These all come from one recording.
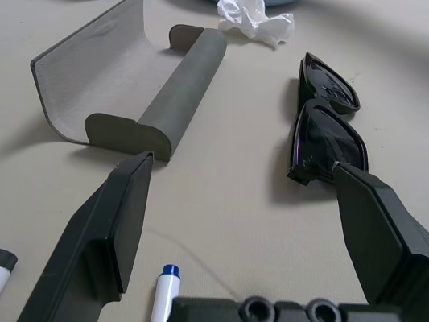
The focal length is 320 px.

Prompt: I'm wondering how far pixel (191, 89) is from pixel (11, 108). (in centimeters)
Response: My estimate is 14.0 cm.

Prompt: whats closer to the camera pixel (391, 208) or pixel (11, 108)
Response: pixel (391, 208)

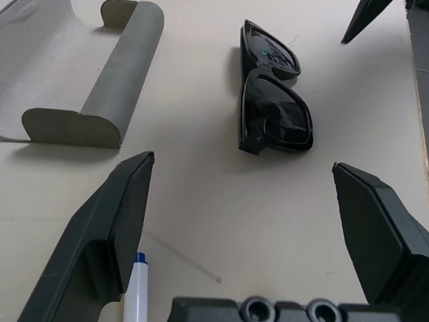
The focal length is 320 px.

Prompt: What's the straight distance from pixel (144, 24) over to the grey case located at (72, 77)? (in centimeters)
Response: Looks like 7.3 cm.

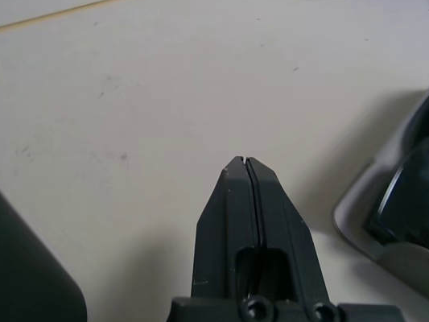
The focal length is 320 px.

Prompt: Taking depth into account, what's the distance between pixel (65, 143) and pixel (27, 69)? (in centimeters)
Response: 11.3 cm

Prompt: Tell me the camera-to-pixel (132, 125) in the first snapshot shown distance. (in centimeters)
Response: Roughly 19.5 cm from the viewpoint.

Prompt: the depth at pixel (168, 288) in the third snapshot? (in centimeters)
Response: Somewhere near 14.5 cm.

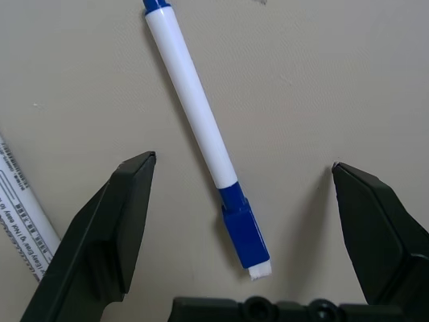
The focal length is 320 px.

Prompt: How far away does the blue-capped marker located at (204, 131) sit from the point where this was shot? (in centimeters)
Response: Its depth is about 13.5 cm.

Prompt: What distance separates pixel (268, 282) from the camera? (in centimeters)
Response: 16.3 cm, roughly.

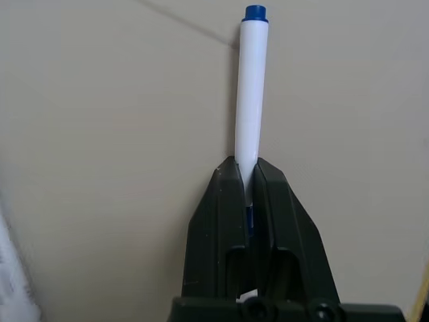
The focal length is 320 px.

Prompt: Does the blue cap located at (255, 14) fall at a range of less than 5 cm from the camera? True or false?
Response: False.

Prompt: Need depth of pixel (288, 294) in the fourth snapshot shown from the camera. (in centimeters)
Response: Maybe 16.5 cm.

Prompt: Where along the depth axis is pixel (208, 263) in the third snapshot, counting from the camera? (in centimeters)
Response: Roughly 7.9 cm.

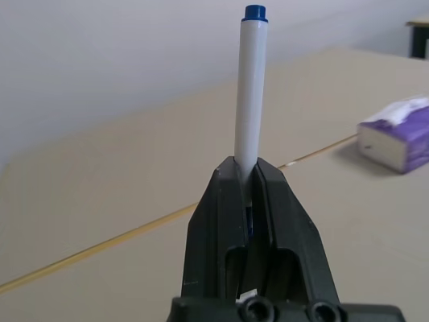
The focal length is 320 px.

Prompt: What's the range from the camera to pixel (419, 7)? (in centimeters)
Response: About 125.5 cm.

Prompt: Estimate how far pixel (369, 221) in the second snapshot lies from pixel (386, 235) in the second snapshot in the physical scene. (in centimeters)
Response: roughly 0.9 cm

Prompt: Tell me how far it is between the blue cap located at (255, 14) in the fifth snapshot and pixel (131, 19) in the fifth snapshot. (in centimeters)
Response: I get 5.3 cm.

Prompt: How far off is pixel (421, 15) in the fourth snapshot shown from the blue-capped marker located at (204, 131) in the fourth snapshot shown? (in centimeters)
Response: Roughly 10.5 cm in a straight line.

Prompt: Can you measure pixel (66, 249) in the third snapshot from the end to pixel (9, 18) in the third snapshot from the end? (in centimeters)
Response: They're about 10.3 cm apart.

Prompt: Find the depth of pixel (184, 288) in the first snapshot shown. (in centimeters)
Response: It's 15.2 cm away.

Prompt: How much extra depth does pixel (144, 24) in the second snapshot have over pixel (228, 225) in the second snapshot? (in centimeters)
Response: Estimated 8.5 cm.

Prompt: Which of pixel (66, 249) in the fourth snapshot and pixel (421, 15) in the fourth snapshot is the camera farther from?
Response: Pixel (421, 15) in the fourth snapshot lies farther out.

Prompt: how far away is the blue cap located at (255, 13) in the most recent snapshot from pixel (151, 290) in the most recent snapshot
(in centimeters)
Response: Around 36.8 cm.

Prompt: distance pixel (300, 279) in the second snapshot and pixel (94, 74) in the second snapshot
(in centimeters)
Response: That's roughly 21.0 cm.

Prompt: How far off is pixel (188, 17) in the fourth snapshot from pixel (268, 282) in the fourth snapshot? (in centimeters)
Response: It's about 13.1 cm.

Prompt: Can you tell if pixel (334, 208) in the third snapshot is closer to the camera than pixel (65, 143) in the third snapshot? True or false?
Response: True.

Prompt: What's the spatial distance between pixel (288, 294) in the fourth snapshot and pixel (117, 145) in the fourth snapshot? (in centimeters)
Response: 11.4 cm

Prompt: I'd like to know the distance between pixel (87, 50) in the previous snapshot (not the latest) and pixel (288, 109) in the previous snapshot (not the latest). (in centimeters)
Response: Just about 8.8 cm.

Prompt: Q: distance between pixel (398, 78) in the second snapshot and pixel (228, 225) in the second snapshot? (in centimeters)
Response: That's roughly 21.3 cm.

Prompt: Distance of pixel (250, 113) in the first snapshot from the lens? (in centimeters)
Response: About 25.2 cm from the camera.

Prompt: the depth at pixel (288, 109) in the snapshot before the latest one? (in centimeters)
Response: Its depth is about 13.9 cm.

